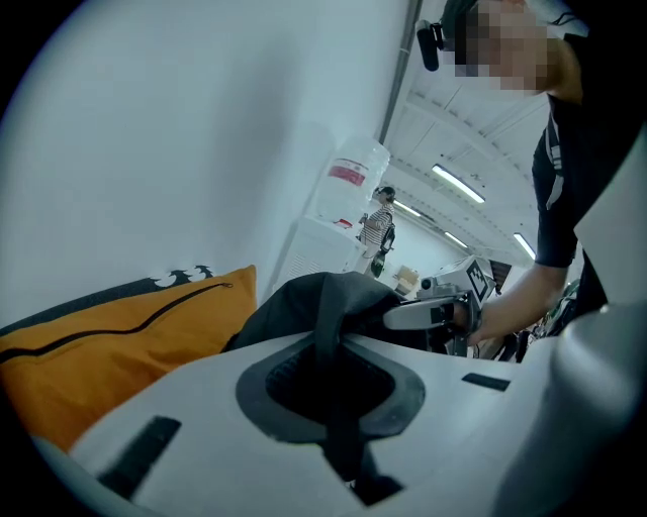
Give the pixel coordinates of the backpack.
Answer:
(324, 314)

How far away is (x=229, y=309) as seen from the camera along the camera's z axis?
0.709 ft

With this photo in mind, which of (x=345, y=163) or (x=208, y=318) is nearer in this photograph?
(x=208, y=318)

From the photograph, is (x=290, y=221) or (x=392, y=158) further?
(x=392, y=158)

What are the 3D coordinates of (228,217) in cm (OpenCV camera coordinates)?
(-23.7, -10.0, 34.7)

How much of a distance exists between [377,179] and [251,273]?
2.384ft

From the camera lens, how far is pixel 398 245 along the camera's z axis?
5.55 meters

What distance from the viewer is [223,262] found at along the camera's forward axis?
398 mm

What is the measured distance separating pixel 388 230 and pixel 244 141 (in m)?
1.97

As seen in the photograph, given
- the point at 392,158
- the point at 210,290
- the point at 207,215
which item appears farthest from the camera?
the point at 392,158

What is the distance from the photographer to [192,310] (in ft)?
0.57

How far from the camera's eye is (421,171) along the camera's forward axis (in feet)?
9.61

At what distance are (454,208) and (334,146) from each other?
443.8cm

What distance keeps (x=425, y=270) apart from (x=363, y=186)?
619.0 cm

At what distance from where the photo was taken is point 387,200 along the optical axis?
1.81 meters

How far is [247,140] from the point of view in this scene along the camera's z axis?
0.27 meters

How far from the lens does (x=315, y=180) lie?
75.3 cm

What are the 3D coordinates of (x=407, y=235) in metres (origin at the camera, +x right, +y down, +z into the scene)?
(3.261, -0.812, 5.378)
